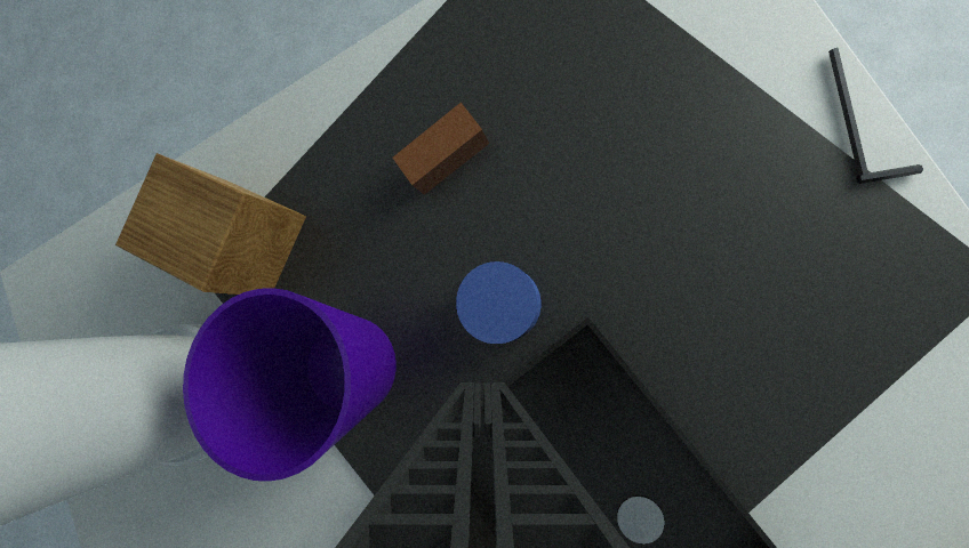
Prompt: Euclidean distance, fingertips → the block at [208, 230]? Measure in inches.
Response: 8 inches

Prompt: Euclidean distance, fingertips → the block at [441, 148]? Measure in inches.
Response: 7 inches

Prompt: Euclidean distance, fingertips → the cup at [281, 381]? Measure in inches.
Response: 7 inches

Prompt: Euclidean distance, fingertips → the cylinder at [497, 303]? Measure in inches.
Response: 4 inches

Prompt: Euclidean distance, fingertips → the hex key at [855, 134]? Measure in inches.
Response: 10 inches

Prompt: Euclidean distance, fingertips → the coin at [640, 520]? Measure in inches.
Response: 6 inches

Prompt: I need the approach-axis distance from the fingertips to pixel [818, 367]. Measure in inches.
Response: 3 inches

